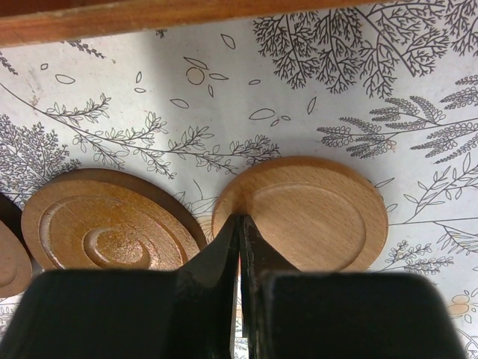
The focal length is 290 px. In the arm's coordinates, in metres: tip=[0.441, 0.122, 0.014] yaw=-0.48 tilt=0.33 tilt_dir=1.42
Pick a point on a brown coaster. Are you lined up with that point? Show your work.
Brown coaster: pixel (312, 207)
Spot straight below the gripper: (242, 210)
Offset right in the image ≈ 0.035 m
Offset up in the image ≈ 0.009 m
Image right, in the arm's axes = (cos(yaw), sin(yaw)) = (cos(-0.48), sin(-0.48)) = (0.887, -0.462)
Image up, in the arm's axes = (-sin(yaw), cos(yaw)) = (0.462, 0.887)
Move = offset right × image right + offset up × image up = 0.035 × (0.887, -0.462) + 0.009 × (0.462, 0.887) = (0.035, -0.008) m
Target = tip + move = (0.441, 0.122) + (0.035, -0.008) = (0.476, 0.114) m
Length of the move = √(0.035² + (-0.008)²) = 0.036 m
Lined up (within 0.02 m)? 0.036 ≥ 0.02, so no
